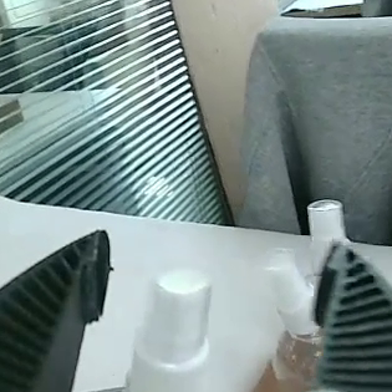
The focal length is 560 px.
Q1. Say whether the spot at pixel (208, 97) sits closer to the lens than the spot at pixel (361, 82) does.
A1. no

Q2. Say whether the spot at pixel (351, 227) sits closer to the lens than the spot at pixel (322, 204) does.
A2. no

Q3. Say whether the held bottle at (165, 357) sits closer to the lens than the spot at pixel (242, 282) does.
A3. yes

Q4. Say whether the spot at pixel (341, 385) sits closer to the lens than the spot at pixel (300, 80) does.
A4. yes

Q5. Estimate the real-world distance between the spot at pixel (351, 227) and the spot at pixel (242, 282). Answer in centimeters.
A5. 14.4

